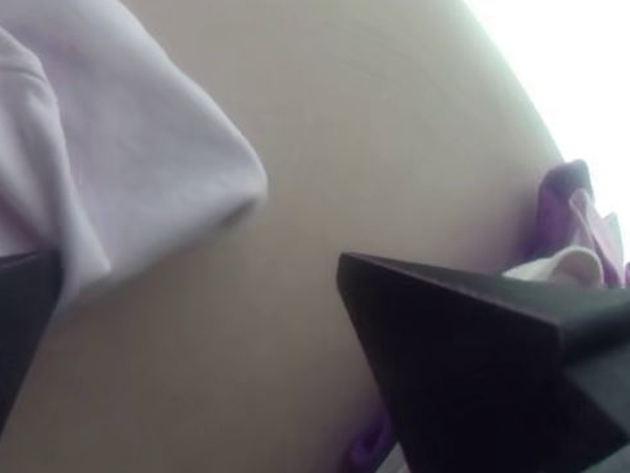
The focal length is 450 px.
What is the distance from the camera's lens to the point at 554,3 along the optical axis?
304 millimetres

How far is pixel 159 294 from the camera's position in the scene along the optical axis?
15.4cm

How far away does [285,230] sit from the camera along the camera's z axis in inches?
7.02

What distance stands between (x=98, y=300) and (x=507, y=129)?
24.0 cm

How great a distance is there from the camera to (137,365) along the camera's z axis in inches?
5.91

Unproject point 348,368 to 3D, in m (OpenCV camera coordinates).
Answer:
(0.017, 0.059, 0.194)

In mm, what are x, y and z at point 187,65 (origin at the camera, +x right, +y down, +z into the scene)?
(-48, -66, 158)

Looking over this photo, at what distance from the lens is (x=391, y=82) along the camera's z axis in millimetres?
208

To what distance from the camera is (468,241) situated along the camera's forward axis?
0.231 meters

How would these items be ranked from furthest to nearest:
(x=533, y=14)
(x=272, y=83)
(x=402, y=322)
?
(x=533, y=14), (x=272, y=83), (x=402, y=322)

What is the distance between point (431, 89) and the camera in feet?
0.726

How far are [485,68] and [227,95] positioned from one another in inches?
6.60

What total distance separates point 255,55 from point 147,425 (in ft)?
0.508

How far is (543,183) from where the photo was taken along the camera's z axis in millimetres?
252

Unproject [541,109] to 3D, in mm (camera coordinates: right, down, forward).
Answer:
(163, -77, 276)

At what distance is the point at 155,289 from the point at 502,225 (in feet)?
0.629

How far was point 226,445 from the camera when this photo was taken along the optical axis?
0.167 metres

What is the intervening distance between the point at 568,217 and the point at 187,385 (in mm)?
209

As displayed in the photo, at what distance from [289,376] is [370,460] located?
0.186 ft

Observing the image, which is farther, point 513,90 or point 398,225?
point 513,90

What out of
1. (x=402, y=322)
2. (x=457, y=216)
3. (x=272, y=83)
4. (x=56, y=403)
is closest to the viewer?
(x=402, y=322)

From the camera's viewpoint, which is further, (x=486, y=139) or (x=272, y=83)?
(x=486, y=139)
